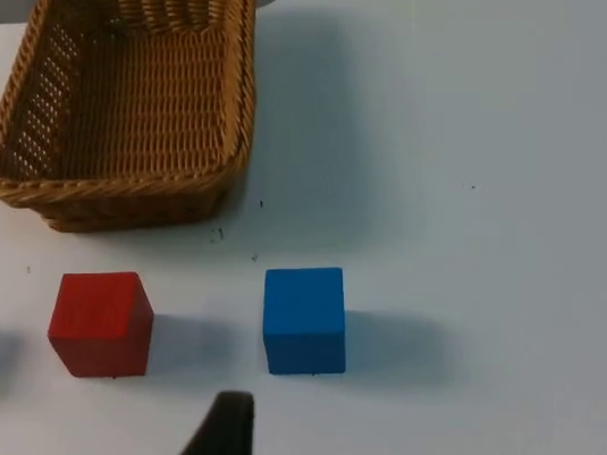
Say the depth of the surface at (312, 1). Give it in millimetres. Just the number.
723
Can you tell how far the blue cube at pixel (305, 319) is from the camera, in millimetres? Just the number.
414
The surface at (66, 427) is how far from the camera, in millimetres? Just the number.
431
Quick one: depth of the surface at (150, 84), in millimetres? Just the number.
639
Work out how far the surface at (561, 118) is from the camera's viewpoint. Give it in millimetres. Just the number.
590
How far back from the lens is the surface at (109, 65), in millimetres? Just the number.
662
